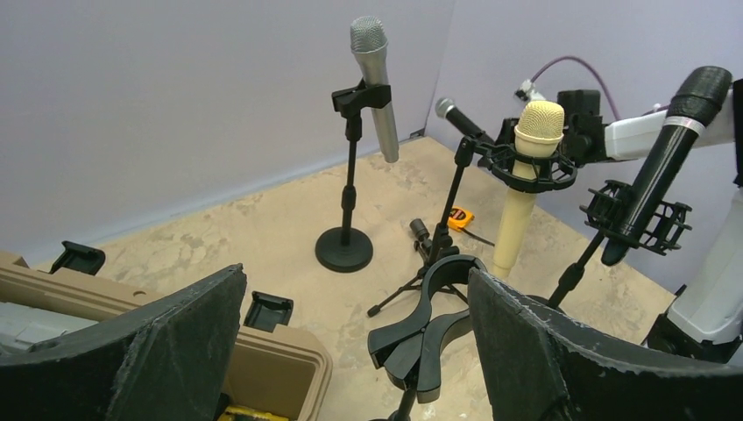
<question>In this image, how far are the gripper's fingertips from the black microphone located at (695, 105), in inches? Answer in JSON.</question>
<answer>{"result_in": 17.2}</answer>
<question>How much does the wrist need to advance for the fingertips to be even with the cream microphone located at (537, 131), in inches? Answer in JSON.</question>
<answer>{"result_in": 9.6}</answer>
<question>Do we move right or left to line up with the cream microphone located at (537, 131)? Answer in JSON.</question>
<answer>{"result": "right"}</answer>
